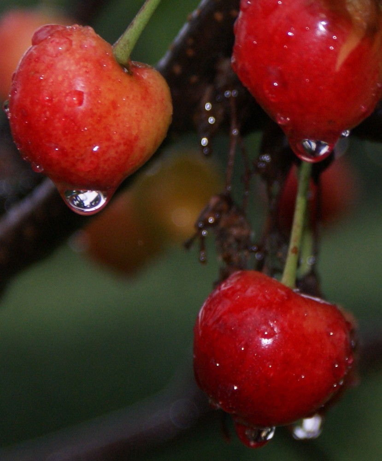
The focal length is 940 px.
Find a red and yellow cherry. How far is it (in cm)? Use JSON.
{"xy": [85, 113], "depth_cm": 10.5}
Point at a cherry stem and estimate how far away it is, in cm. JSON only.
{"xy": [297, 225], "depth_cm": 12.9}
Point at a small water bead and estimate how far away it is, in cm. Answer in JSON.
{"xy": [86, 200], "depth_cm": 11.6}
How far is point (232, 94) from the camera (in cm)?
14.5
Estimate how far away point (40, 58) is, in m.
0.107
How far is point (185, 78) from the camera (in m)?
0.154
